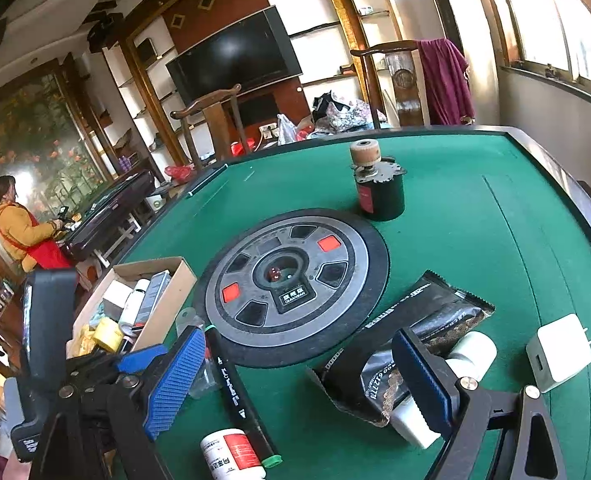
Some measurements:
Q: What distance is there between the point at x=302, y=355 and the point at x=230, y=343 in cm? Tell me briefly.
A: Approximately 7.4 cm.
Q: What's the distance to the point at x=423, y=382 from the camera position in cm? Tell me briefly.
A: Depth: 7.3 cm.
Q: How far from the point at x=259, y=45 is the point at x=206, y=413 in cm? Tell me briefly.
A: Approximately 230.9 cm.
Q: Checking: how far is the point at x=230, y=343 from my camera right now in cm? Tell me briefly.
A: Depth: 22.3 cm.
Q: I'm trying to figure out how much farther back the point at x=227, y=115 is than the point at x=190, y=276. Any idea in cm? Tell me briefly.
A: Around 197.2 cm, I think.
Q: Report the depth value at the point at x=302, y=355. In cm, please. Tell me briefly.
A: 19.2 cm from the camera.
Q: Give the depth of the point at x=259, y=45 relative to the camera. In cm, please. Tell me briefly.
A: It's about 164.4 cm away.
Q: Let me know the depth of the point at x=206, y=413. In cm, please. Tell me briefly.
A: Its depth is about 17.0 cm.
